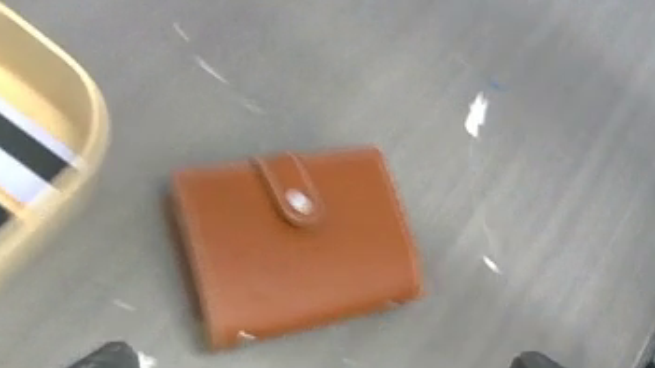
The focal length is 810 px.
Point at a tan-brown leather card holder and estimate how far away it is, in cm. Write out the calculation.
Pixel: (292, 232)
Opposite edges: (276, 156), (316, 325)
Apparent span = √((316 − 276)² + (325 − 156)²) = 174 px
Actual span ≈ 7.8 cm
Distance from the camera = focal length × actual span ÷ apparent span = 810 × 7.8 ÷ 174 = 36.3 cm
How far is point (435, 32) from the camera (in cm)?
45.3
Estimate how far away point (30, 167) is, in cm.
32.5
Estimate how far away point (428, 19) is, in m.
0.456
